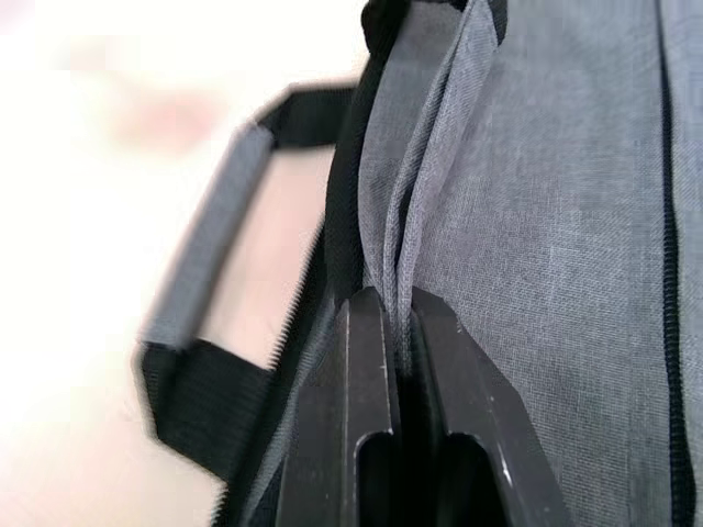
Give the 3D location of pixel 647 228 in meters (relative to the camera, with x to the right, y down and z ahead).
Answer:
(0.072, -0.008, 0.104)

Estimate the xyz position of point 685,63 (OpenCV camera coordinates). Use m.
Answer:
(0.100, -0.059, 0.128)

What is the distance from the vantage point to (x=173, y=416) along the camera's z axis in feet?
0.381

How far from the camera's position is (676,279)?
3.76 inches

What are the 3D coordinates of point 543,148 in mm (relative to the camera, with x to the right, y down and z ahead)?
(53, -31, 118)

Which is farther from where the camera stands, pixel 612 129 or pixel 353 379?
pixel 612 129

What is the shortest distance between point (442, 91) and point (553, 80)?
0.154 ft

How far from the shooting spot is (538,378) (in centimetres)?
8.8

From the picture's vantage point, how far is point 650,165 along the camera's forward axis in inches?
4.47

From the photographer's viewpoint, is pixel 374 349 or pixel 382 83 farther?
pixel 382 83

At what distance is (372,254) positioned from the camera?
90mm

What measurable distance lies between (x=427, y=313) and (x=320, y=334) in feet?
0.140

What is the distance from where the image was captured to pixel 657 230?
10.4 centimetres

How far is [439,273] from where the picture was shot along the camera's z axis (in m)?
0.104

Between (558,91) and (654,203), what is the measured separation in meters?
0.044

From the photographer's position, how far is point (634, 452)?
0.267ft

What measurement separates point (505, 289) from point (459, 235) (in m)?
0.017

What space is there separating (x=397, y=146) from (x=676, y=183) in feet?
0.235

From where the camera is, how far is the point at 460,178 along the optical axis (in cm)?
11.2

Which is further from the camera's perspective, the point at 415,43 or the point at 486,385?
the point at 415,43

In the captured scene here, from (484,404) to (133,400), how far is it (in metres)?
0.118
